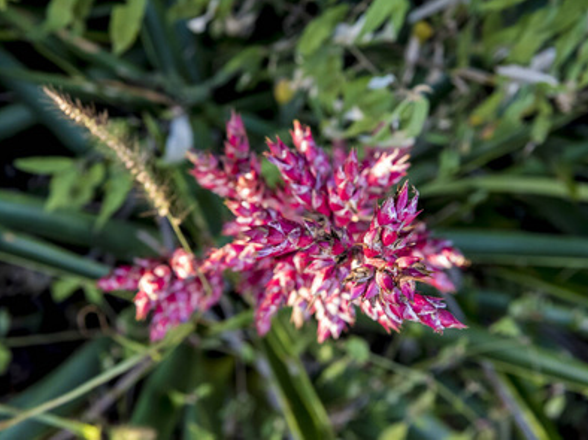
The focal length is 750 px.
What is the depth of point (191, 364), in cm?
51.8
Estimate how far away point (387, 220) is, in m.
0.252
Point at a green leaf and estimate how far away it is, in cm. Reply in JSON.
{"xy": [45, 164], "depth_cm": 42.4}
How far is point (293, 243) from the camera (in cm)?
26.3
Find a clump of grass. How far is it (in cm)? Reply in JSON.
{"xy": [118, 151], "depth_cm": 27.4}
